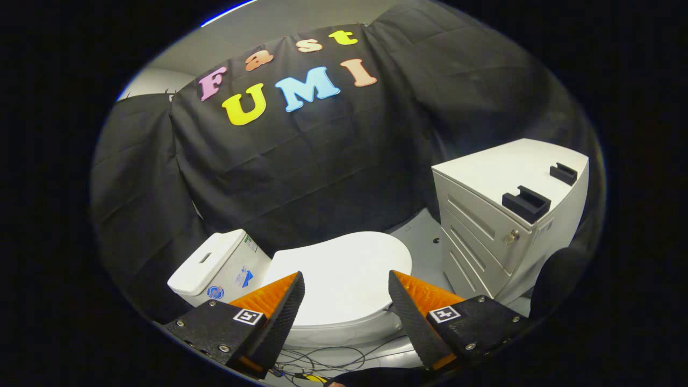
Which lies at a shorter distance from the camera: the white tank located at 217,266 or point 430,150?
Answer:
The white tank located at 217,266 is nearer the lens.
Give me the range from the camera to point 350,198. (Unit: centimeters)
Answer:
111.0 centimeters.
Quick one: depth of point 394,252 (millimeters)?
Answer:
Its depth is about 413 millimeters.
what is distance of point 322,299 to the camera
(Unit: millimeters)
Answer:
Its depth is about 331 millimeters.
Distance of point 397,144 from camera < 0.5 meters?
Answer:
no
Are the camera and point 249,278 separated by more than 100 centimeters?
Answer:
no
